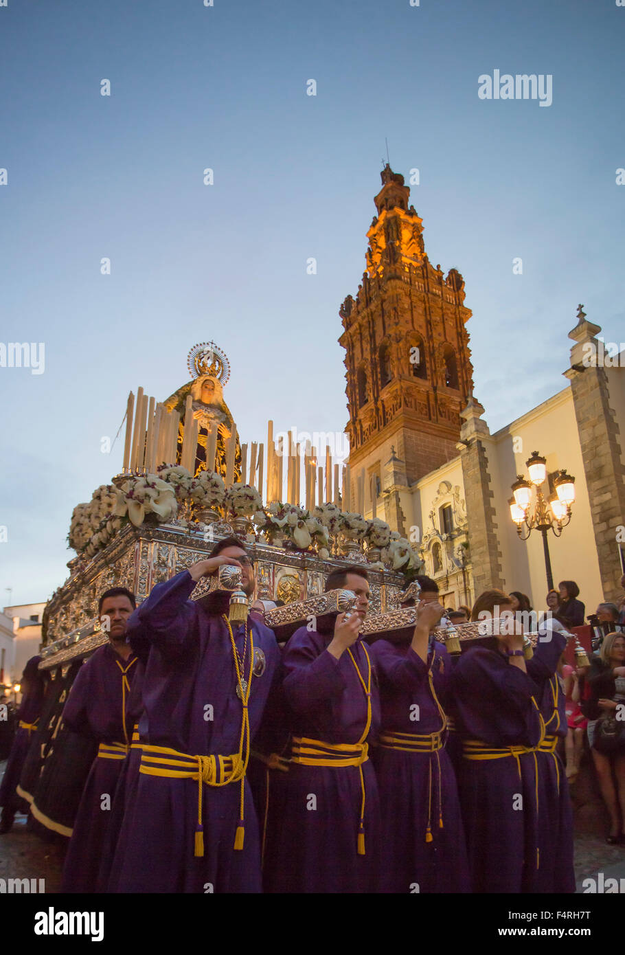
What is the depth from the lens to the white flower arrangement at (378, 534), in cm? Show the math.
Edge pixels: (377, 518), (377, 547)
Physical span parallel to the image plane: about 32.3 cm
Span in the image = 547 - 518 = 29 px
Focal length: about 590 px
Distance from the camera = focal length * physical span / span in the image = 590 * 32.3 / 29 = 657.1 cm
